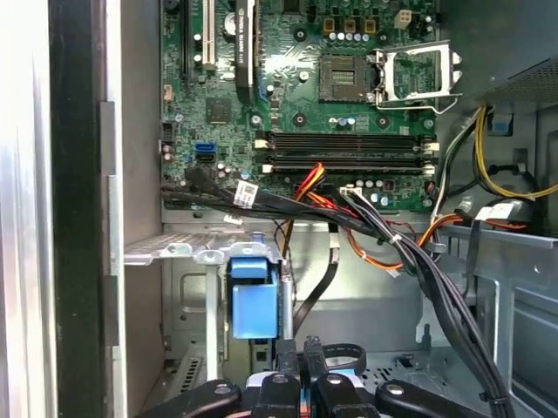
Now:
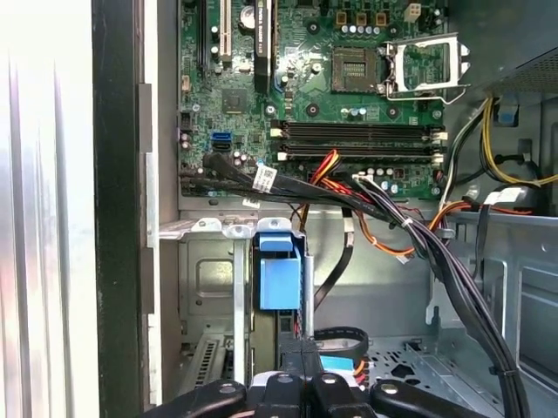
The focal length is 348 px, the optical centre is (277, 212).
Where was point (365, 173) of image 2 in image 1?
[354, 186]
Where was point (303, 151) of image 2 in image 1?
[290, 163]
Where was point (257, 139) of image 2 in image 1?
[242, 150]
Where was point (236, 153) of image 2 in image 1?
[220, 165]
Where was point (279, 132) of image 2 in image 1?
[264, 144]
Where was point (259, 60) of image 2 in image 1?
[239, 70]
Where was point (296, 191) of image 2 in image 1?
[279, 207]
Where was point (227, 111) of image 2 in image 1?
[212, 121]
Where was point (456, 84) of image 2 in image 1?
[448, 94]
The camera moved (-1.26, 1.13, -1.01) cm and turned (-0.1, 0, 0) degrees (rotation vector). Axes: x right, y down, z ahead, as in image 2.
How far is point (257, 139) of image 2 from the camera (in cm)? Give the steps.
Same point in image 1: (242, 150)
Lens distortion: small
Corrected for the turn = (242, 150) rotated by (0.1, 0, 0) degrees = (242, 149)
Parallax in x = 242 - 257 = -15 px
Pixels from centre = 242 - 277 = -35 px
Depth = (focal length * move right - pixels from centre * move ahead) / parallax = (348 * (-1.26) - (-35) * (-1.01)) / (-15) = (-438.48 - 35.35) / (-15) = -473.83 / (-15) = 31.6 cm
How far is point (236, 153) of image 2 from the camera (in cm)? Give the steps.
Same point in image 1: (220, 165)
Lens distortion: small
Corrected for the turn = (220, 165) rotated by (0.1, 0, 0) degrees = (220, 164)
Parallax in x = 220 - 236 = -16 px
Pixels from centre = 220 - 277 = -57 px
Depth = (focal length * move right - pixels from centre * move ahead) / parallax = (348 * (-1.26) - (-57) * (-1.01)) / (-16) = (-438.48 - 57.57) / (-16) = -496.05 / (-16) = 31.0 cm
